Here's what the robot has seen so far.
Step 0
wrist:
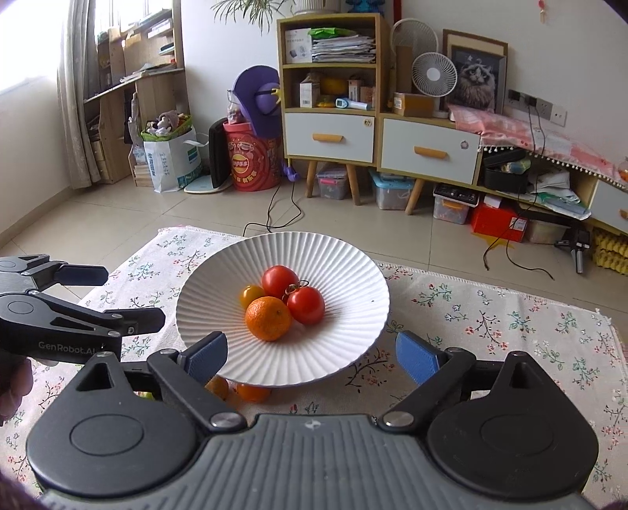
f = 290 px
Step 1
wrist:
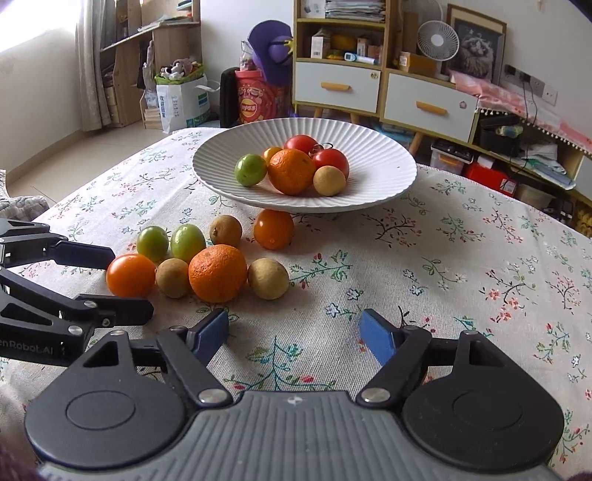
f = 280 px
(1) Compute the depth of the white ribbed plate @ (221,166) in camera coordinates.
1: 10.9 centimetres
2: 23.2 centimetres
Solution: 2
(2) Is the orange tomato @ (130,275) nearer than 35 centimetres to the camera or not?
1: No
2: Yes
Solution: 2
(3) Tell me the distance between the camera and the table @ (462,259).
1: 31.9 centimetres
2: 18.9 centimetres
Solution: 2
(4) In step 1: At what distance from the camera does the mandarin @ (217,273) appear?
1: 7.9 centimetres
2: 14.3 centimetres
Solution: 2
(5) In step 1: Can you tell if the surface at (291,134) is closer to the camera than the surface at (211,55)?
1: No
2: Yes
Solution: 2
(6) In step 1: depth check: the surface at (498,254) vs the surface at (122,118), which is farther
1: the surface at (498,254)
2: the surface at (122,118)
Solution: 2
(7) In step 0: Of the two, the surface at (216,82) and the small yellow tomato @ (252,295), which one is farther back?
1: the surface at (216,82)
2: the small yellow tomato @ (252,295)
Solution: 1
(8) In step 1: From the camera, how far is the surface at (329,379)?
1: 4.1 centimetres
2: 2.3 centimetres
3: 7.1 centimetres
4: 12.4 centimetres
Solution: 4
